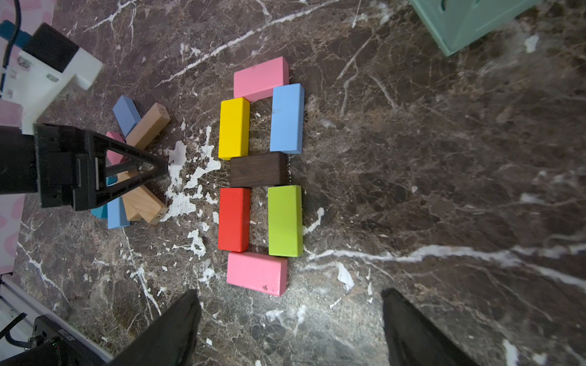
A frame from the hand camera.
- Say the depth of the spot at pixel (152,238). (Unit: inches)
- 11.1 inches
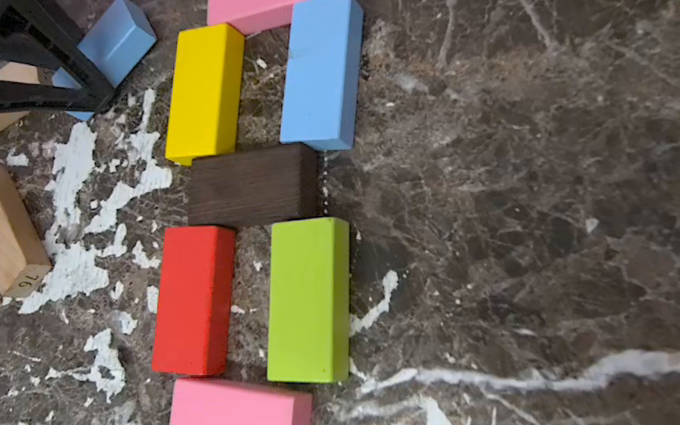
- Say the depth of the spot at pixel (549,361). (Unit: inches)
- 7.3 inches
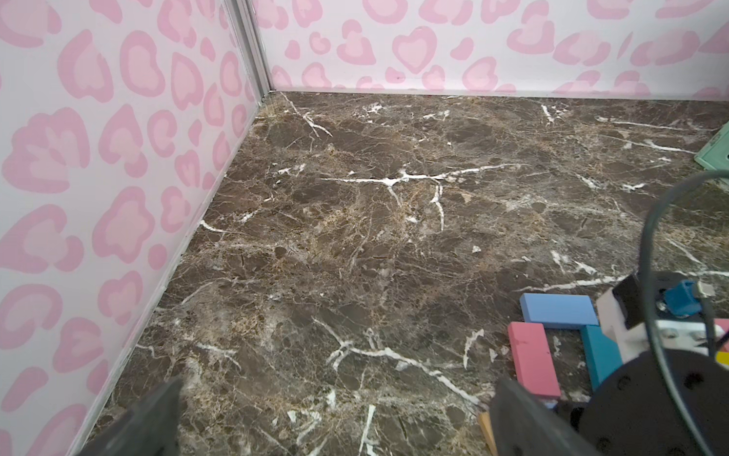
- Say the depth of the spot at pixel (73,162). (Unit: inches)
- 12.1 inches
